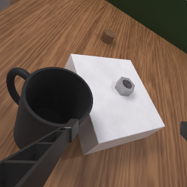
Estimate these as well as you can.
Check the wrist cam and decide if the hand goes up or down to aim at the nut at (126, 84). up
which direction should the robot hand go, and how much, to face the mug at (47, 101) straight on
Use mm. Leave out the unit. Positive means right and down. [-120, +0]
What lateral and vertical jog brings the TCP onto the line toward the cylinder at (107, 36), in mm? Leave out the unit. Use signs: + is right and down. [-36, -145]
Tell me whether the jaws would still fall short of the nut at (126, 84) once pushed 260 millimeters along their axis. nope
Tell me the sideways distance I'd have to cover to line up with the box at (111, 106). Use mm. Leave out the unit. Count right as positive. -19
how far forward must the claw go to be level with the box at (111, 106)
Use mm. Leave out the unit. 124
